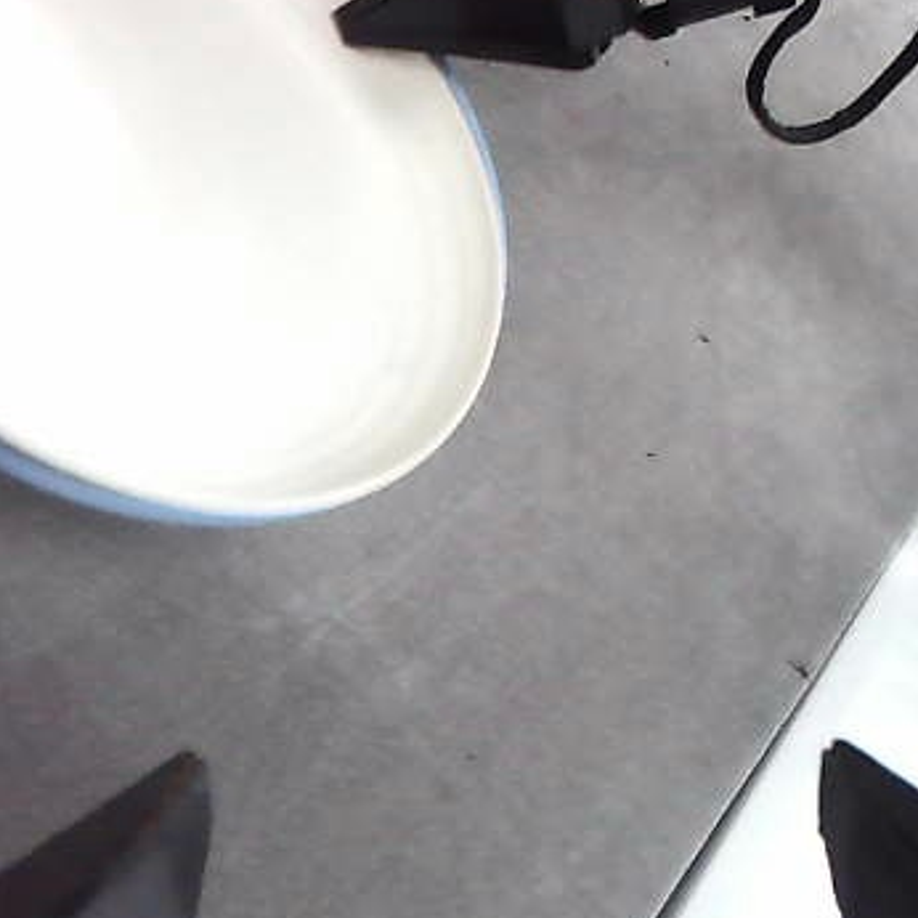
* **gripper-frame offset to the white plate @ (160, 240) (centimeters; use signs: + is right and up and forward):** (-10.6, +1.6, +25.3)
